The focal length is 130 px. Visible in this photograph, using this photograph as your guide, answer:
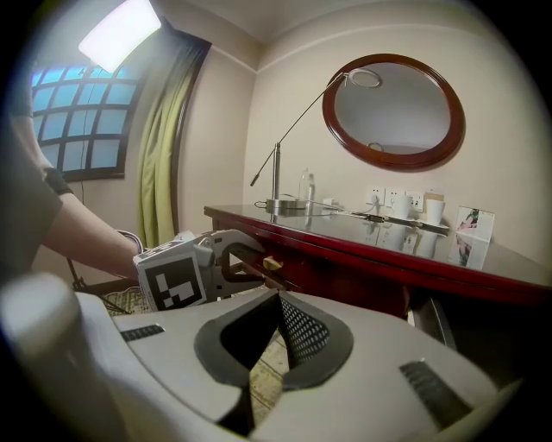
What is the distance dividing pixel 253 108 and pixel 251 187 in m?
0.81

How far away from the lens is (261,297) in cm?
9.7

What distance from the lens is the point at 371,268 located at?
12.9 centimetres

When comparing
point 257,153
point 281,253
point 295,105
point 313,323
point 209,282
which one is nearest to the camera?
point 313,323

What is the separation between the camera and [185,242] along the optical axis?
0.13 meters

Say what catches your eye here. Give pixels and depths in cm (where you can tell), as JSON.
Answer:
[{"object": "round mirror", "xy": [394, 110]}, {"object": "knob", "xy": [272, 262], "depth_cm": 25.2}]

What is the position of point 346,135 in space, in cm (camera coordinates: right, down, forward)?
(38.2, -47.6, 57.1)

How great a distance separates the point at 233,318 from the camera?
0.07 m

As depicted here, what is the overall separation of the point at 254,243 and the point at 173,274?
14.4 centimetres

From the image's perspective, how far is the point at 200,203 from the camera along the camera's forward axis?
92.0 cm

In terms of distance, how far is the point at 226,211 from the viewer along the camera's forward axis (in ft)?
1.10

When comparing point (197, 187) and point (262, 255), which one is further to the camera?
point (197, 187)

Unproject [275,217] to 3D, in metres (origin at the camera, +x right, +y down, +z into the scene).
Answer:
(0.001, -0.014, 0.283)

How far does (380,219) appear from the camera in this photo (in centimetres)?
38.1

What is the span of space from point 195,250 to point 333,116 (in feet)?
2.99

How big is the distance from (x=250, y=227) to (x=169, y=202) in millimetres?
825

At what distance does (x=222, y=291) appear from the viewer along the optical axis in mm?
184

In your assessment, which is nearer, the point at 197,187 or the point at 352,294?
the point at 352,294
